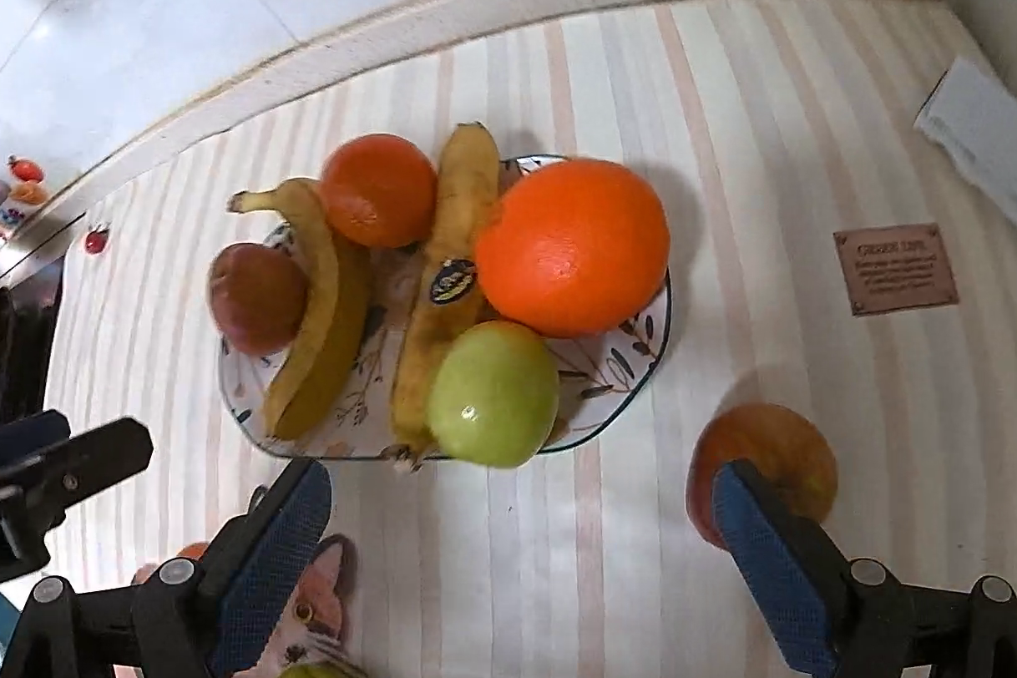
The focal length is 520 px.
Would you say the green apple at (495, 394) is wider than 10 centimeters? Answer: No
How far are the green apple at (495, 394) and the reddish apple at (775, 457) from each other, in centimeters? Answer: 11.0 centimeters
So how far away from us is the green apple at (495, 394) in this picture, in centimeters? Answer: 19.6 centimeters
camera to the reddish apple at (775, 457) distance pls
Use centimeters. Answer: 17.4 centimeters
